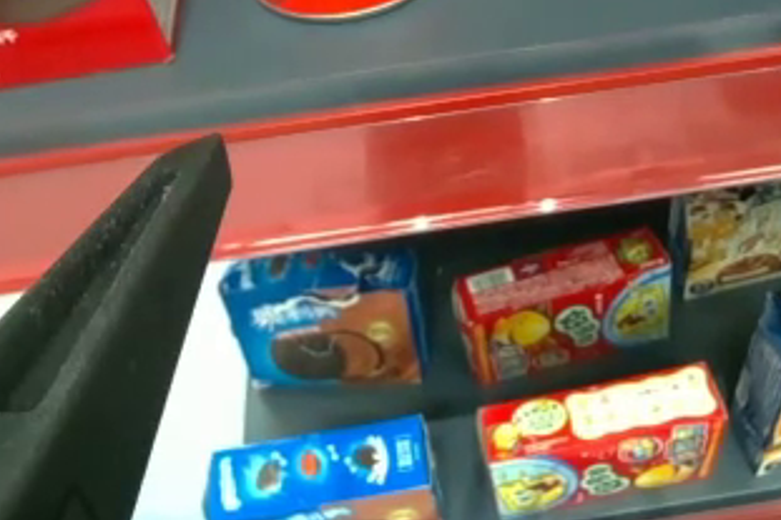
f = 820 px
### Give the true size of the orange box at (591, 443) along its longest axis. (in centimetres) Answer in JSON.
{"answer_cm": 14.8}

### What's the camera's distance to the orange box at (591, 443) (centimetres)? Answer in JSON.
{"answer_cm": 49.4}

